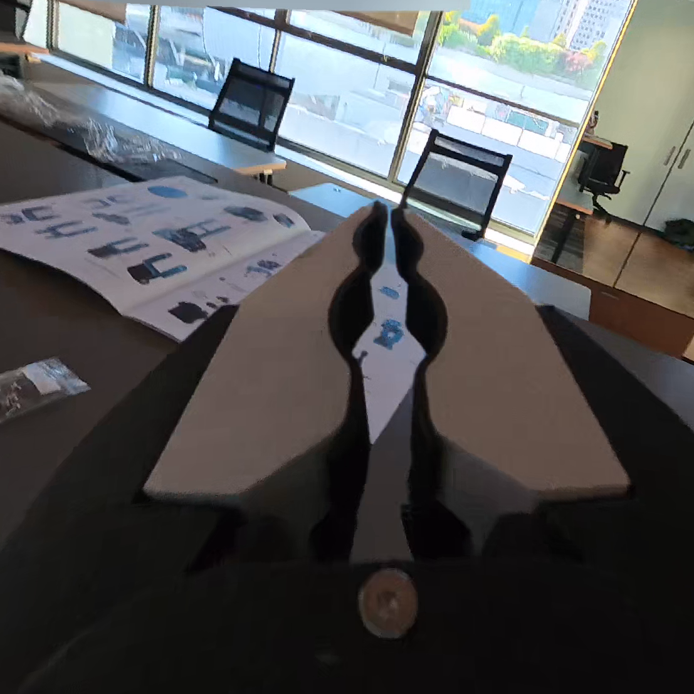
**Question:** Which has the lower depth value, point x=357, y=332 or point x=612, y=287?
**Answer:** point x=357, y=332

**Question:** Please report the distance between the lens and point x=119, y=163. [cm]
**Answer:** 65 cm

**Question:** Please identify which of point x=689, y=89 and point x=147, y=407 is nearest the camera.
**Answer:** point x=147, y=407

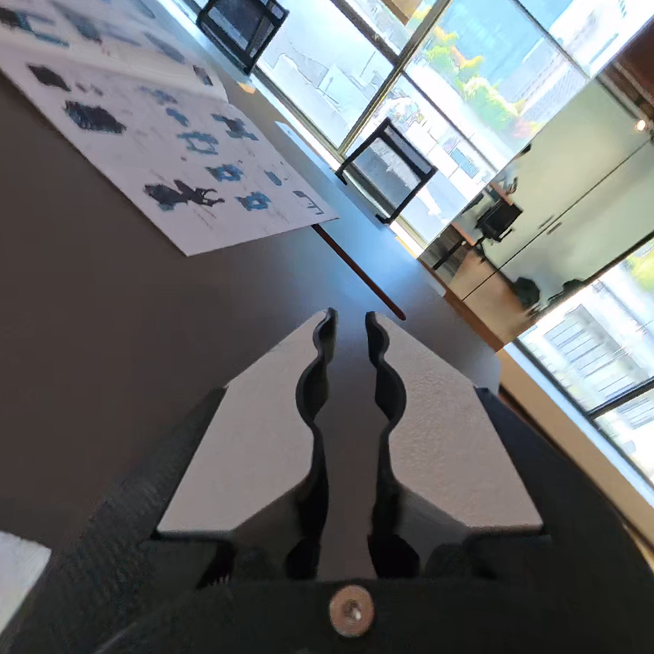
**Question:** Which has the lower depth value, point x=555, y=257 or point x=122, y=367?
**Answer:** point x=122, y=367

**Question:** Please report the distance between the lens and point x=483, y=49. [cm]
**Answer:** 286 cm

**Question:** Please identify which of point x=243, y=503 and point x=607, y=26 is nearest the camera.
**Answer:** point x=243, y=503

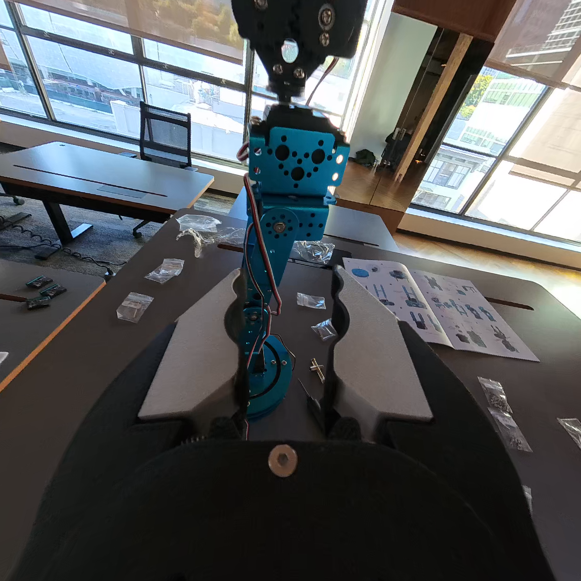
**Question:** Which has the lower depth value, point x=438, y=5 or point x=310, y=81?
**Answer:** point x=438, y=5

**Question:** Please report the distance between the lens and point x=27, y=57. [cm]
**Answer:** 271 cm

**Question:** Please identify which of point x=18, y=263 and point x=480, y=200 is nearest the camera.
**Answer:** point x=18, y=263

